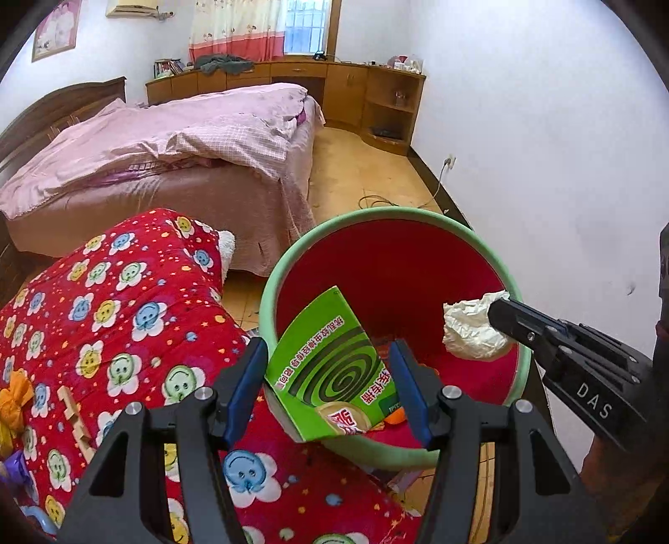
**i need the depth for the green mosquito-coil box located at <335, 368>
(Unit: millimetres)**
112 millimetres

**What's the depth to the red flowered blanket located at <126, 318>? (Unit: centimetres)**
17 centimetres

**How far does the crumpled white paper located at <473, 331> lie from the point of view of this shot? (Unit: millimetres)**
146 millimetres

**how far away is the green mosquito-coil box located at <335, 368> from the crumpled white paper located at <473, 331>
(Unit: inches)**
4 inches

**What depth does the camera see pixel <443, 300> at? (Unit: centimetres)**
30 centimetres

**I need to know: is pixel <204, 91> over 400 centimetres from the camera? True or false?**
false

